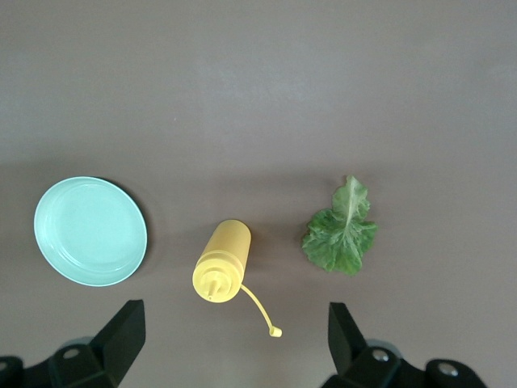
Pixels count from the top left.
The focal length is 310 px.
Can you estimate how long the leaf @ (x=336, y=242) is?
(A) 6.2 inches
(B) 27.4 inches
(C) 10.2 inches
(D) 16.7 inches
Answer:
A
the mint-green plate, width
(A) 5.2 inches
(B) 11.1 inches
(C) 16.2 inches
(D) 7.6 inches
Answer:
D
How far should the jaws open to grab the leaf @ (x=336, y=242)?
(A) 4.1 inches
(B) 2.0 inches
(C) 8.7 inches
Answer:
A
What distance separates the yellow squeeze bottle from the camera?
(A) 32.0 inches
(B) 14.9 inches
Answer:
B
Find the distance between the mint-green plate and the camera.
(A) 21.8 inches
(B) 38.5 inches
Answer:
A
